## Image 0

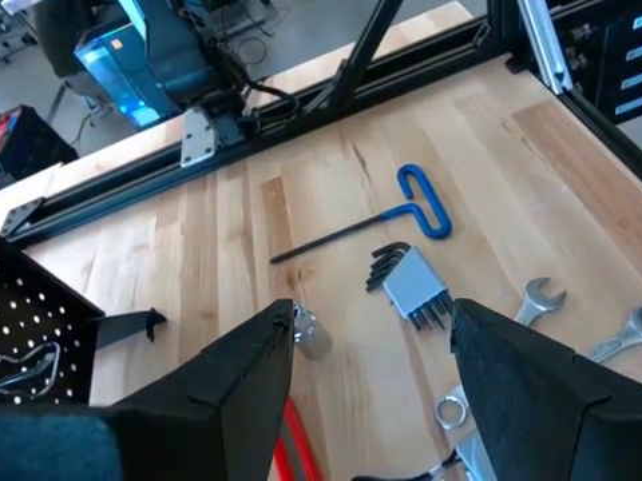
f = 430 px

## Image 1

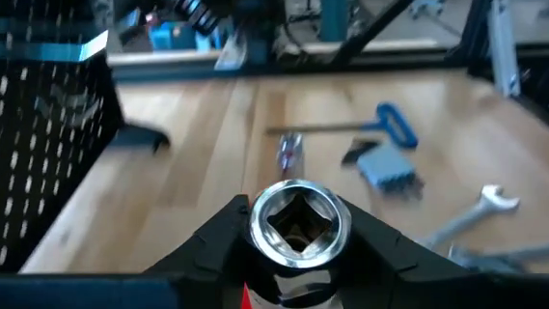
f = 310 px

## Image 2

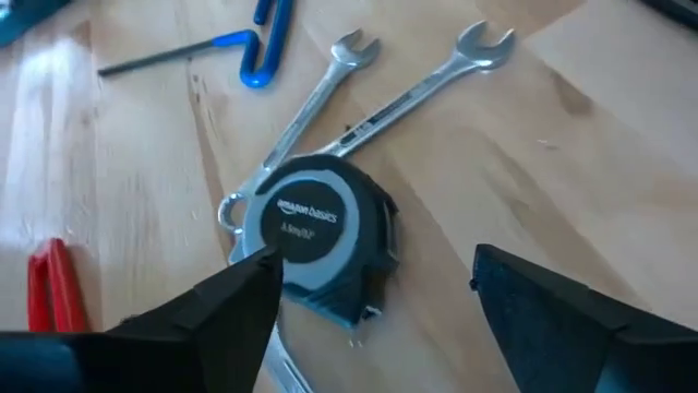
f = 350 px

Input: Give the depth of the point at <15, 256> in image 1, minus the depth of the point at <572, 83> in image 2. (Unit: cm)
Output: 7.0 cm.
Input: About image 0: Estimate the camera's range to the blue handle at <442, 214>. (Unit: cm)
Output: ~40.5 cm.
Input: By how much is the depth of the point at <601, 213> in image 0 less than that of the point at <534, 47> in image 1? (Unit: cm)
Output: 20.5 cm.
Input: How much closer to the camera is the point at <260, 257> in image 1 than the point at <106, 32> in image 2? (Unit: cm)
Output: 26.0 cm.
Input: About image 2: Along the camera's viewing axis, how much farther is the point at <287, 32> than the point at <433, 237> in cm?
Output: ~9.4 cm.
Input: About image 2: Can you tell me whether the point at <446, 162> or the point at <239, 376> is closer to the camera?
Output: The point at <239, 376>.
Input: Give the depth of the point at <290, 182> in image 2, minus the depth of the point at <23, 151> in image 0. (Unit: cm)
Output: -207.7 cm.
